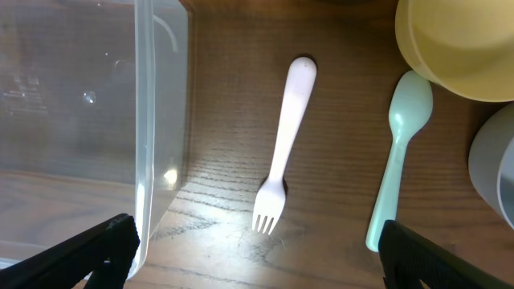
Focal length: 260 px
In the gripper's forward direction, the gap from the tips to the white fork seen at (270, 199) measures 11.4 cm.
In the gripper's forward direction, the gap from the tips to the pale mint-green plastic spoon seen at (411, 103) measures 12.7 cm.
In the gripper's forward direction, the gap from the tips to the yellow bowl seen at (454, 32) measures 14.4 cm.
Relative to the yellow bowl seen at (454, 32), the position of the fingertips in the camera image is lower.
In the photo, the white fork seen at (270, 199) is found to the right of the gripper.
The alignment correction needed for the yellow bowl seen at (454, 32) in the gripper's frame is 15.1 cm to the right and 6.6 cm up.
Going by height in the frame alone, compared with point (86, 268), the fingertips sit higher.
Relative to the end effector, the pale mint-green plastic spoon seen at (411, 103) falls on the right.
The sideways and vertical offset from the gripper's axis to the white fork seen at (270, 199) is 1.3 cm to the right and 6.7 cm down.
